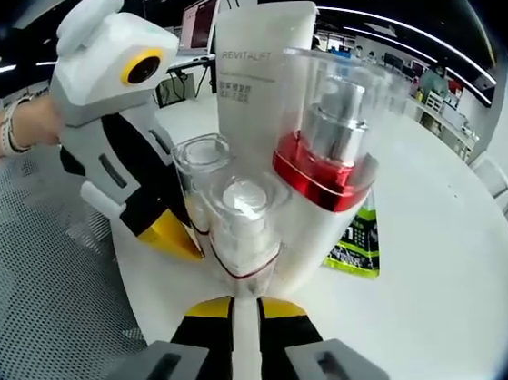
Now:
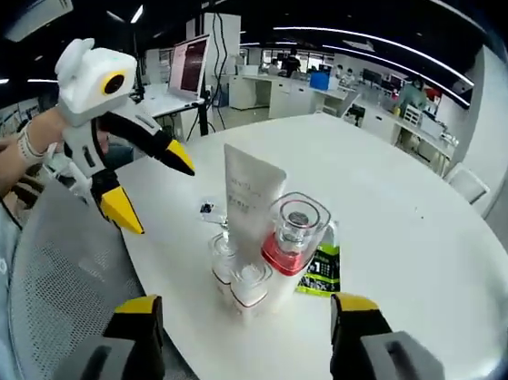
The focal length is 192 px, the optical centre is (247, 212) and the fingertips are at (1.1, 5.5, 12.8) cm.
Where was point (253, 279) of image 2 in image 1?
[249, 208]
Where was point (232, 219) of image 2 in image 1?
[226, 123]
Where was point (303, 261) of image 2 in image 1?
[357, 182]
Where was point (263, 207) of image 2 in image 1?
[276, 76]
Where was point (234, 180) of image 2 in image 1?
[228, 52]
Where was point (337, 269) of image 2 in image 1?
[375, 240]
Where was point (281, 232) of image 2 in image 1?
[315, 107]
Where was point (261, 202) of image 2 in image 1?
[271, 69]
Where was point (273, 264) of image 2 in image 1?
[295, 180]
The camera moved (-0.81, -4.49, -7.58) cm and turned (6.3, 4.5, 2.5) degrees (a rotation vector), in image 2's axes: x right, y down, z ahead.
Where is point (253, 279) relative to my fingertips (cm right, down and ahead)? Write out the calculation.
In image 1: (249, 208)
Lens distortion: small
Without the rotation = (249, 208) rotated by (-6.3, -4.5, -2.5) degrees = (234, 229)
Shift in y = 229 - 279 = -50 px
Pixels from centre = 229 - 212 = 17 px
Depth = (focal length * move down - pixels from centre * move ahead) / shift = (192 * (-4.49) - 17 * (-7.58)) / (-50) = (-862.08 - (-128.86)) / (-50) = -733.22 / (-50) = 14.7 cm
Right of the camera ≈ 0.4 cm
Down from the camera ≈ 5.4 cm
Offset = (right, down, depth) - fingertips = (0.4, 5.4, 14.7) - (1.1, 5.5, 12.8) = (-0.7, -0.1, 1.9) cm
Between the fingers? no
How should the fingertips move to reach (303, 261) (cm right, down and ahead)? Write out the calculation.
In image 1: (357, 182)
Lens distortion: too large to triangulate
Depth by eye ≈ 14.1 cm
Right of the camera ≈ 4.4 cm
Down from the camera ≈ 3.8 cm
Offset = (right, down, depth) - fingertips = (4.4, 3.8, 14.1) - (1.1, 5.5, 12.8) = (3.3, -1.7, 1.3) cm
Between the fingers? maybe
